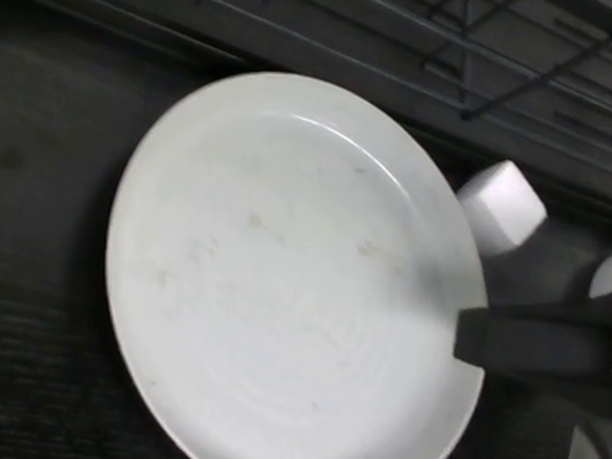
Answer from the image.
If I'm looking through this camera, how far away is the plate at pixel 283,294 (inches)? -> 15.8 inches
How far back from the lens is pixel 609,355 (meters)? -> 0.342 meters
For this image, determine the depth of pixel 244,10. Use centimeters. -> 42.6 centimeters
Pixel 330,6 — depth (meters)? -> 0.461 meters
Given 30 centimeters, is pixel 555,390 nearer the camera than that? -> no
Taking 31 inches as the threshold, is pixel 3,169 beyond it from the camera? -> no
